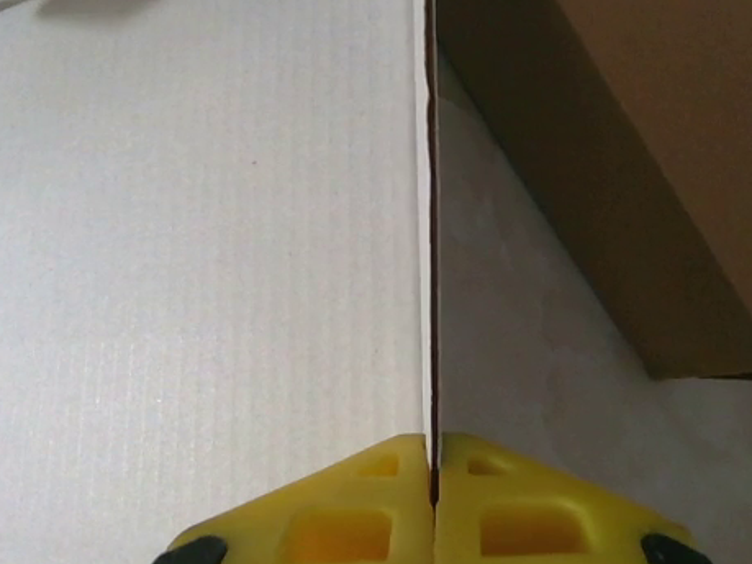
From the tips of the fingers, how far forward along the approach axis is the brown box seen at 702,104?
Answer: I'd say 9.9 centimetres.
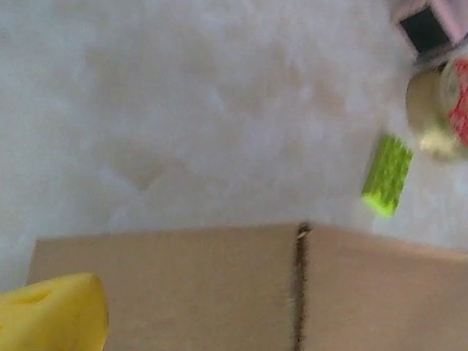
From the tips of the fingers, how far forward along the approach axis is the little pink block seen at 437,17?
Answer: I'd say 35.1 centimetres.
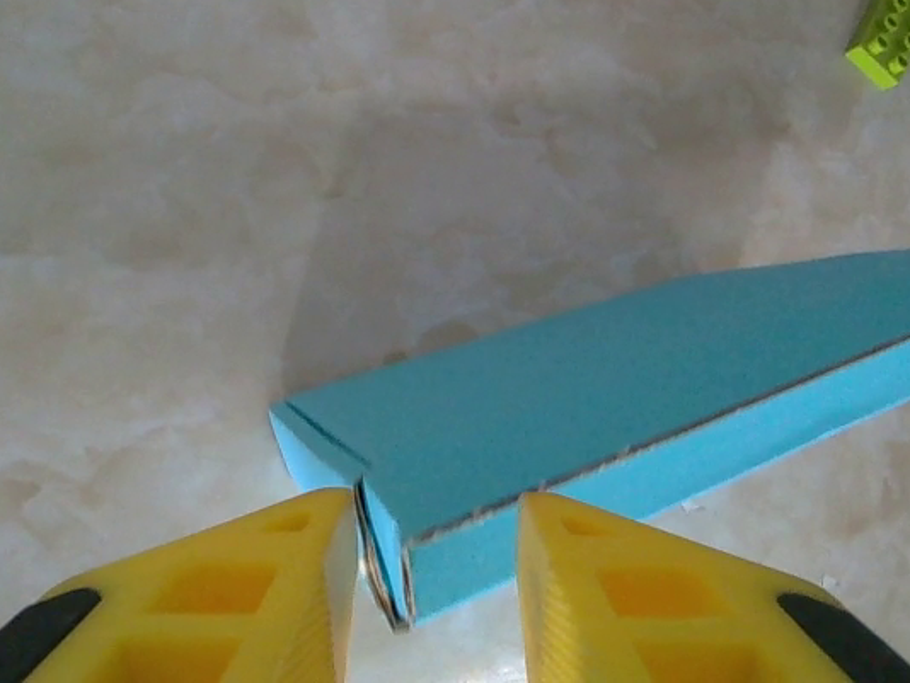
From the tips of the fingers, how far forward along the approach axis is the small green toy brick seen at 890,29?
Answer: I'd say 31.2 centimetres.
